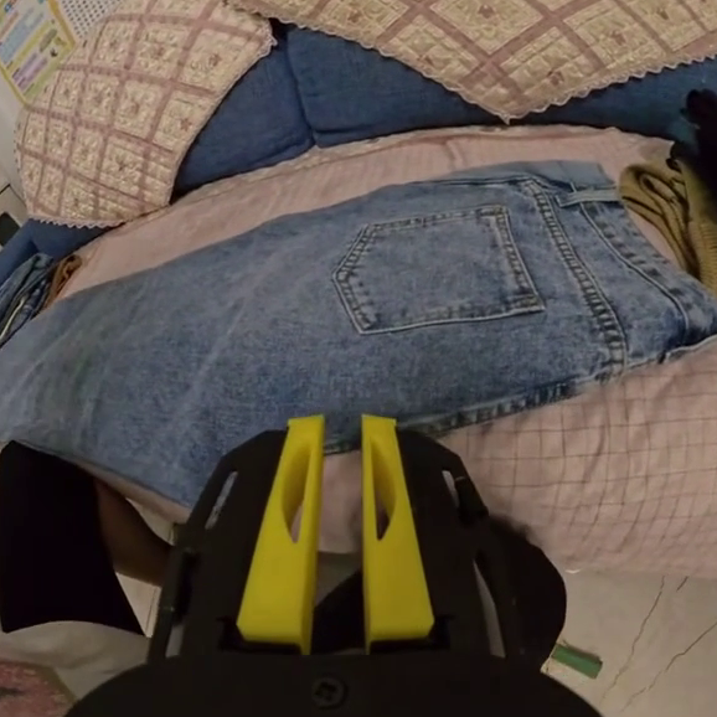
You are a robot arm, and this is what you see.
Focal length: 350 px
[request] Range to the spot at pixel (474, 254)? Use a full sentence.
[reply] The spot at pixel (474, 254) is at a depth of 326 millimeters.
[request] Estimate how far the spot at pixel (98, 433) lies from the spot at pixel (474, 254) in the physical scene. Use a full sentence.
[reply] The real-world distance between the spot at pixel (474, 254) and the spot at pixel (98, 433) is approximately 481 millimeters.
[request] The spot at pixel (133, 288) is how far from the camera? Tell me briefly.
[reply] The spot at pixel (133, 288) sits 514 millimeters from the camera.
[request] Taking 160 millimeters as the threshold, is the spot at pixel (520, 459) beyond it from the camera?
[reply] yes
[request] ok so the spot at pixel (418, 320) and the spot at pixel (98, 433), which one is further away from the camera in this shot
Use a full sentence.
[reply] Between the spot at pixel (418, 320) and the spot at pixel (98, 433), the one lying at greater depth is the spot at pixel (98, 433).
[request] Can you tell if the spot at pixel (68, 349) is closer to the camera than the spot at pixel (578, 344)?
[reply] no
